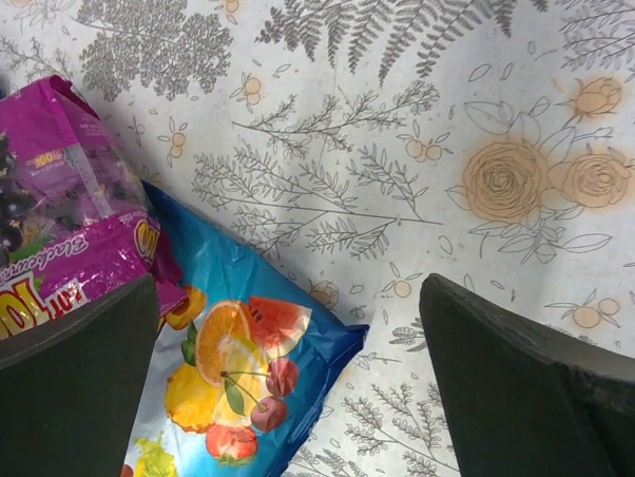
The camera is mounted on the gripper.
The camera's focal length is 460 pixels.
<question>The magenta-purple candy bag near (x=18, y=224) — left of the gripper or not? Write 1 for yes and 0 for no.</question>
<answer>1</answer>
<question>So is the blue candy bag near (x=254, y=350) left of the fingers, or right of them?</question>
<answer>left</answer>
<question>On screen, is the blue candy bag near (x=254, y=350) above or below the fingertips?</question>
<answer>below</answer>
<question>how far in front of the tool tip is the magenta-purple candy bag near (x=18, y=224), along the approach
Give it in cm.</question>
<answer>6.9 cm</answer>
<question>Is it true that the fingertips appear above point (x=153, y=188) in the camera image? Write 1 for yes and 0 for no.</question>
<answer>0</answer>
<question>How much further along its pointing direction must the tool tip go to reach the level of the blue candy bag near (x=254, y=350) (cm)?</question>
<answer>2.5 cm</answer>
